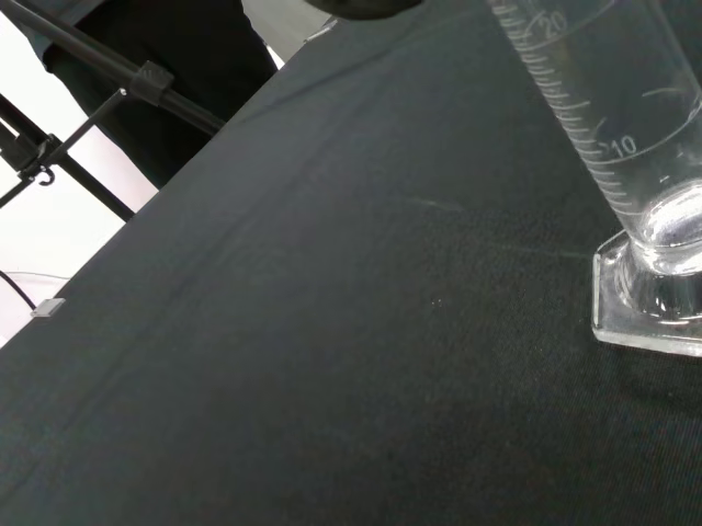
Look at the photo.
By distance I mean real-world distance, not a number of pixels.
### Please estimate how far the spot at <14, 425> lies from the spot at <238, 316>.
0.170 metres

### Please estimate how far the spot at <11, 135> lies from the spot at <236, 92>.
0.557 metres

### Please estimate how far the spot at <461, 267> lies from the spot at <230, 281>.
0.159 metres

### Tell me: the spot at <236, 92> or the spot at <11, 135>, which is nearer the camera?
the spot at <11, 135>

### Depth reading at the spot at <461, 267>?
0.237 metres

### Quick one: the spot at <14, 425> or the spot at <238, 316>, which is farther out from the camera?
the spot at <14, 425>

